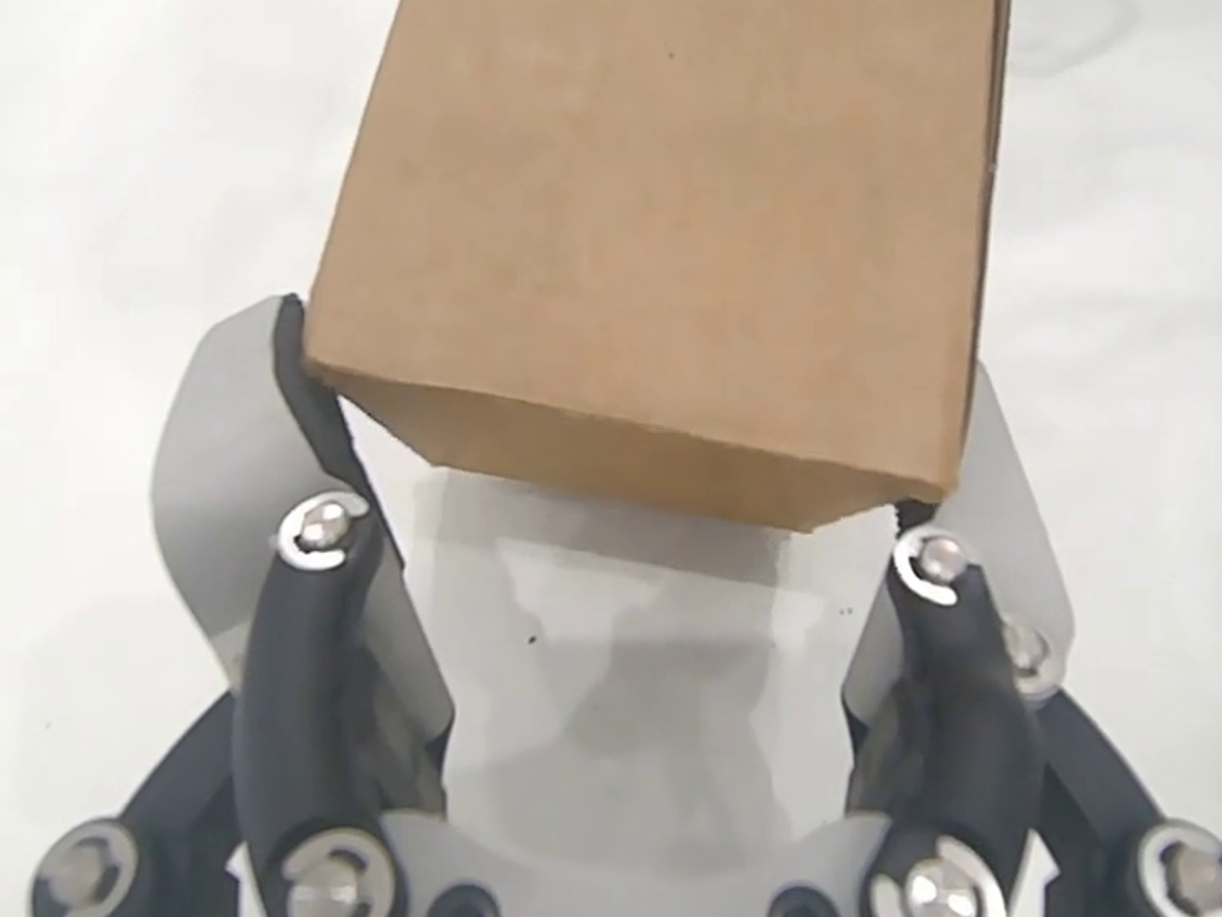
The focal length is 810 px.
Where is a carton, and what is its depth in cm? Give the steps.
Pixel: (658, 219)
Endpoints: (392, 28), (993, 151)
Size in the image = sqrt((993 - 392)**2 + (151 - 28)**2) = 613 px
True size ~ 8.1 cm
Distance from the camera = focal length * true size / size in the image = 810 * 8.1 / 613 = 10.7 cm
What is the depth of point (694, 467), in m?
0.112
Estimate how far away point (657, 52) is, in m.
0.108
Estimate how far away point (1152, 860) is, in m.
0.069
